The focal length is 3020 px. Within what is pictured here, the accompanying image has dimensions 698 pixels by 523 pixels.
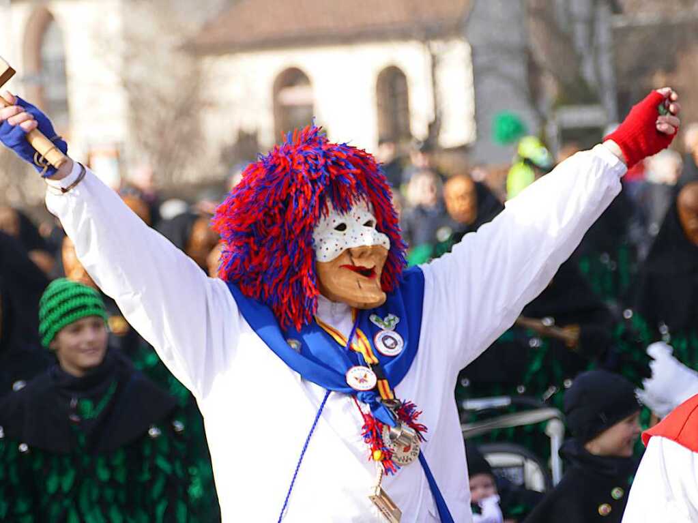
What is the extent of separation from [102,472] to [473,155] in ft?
193

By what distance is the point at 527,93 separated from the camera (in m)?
69.0

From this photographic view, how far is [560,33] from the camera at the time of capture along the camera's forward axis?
5987cm

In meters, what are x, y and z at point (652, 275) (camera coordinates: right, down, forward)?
(1.62, 0.07, 16.12)

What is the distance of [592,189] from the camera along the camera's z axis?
8578mm

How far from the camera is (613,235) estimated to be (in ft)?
74.8

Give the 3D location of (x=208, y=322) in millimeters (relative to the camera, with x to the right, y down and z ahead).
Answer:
(-382, 165, 8219)

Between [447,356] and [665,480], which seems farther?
[447,356]

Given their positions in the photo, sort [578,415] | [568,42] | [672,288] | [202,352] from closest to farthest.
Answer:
[202,352] → [578,415] → [672,288] → [568,42]

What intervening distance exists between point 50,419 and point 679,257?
5340 mm

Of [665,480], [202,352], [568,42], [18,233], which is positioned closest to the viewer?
[665,480]

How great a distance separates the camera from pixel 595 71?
5956 centimetres

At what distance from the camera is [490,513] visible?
36.1 ft

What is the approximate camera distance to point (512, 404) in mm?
14273

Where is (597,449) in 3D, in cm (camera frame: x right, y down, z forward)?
(85, 64, 1029)

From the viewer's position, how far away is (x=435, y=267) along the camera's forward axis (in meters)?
8.83

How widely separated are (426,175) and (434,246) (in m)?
6.59

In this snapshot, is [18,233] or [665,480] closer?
[665,480]

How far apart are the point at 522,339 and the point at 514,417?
1.03 meters

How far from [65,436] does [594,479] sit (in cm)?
242

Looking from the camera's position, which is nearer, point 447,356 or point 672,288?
point 447,356

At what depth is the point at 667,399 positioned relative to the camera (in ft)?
41.0

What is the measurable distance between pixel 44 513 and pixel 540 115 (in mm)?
54415
